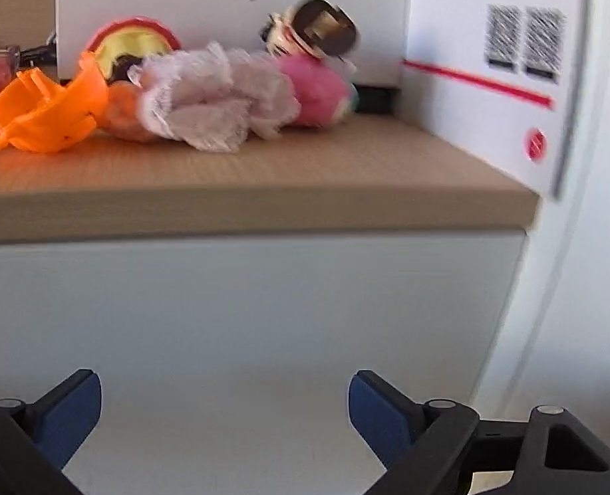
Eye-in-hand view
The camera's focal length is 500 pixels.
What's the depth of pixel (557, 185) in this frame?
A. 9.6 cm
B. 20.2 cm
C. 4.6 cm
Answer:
B.
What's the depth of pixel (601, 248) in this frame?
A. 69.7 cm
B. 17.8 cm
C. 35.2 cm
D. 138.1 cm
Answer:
B.
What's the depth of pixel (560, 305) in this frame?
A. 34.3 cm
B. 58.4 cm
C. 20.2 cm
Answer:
C.
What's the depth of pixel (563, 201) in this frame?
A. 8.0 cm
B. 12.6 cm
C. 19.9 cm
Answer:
C.
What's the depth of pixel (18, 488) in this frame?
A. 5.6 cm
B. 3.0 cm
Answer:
A.
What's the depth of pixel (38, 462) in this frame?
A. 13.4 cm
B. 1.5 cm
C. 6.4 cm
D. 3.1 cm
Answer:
C.
